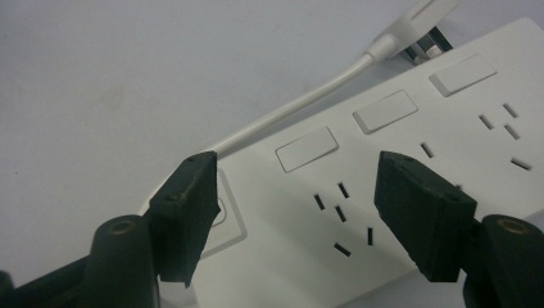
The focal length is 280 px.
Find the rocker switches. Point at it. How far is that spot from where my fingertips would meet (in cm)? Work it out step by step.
Where the fingertips would meet: at (293, 169), depth ≈ 11.2 cm
Rocker switches: at (386, 112), depth ≈ 14.0 cm
Forward = object depth − fingertip depth = 14.0 − 11.2 = 2.8 cm
Right of the fingertips ≈ 4.9 cm
Down from the fingertips ≈ -2.7 cm
Total distance = √(forward² + right² + down²) = √(2.8² + 4.9² + (-2.7)²) = 6.3 cm
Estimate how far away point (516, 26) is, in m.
0.147
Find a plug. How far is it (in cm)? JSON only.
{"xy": [416, 21], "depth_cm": 14.6}
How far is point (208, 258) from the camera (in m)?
0.131
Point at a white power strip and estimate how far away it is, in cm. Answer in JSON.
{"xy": [403, 139], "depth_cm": 13.6}
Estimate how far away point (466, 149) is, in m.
0.129
